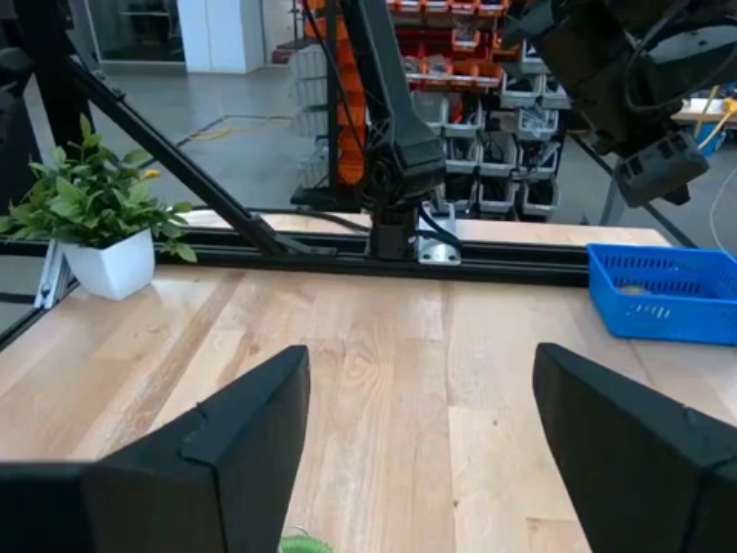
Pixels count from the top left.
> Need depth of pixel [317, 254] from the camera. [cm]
59.9 cm.
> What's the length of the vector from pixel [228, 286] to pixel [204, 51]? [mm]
4935 mm.
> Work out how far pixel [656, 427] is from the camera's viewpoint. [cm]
6.6 cm.
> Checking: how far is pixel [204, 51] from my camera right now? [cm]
477.2 cm.
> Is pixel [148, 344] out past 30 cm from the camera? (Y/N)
Y.
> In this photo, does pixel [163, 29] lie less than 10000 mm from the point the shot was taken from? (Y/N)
Y.
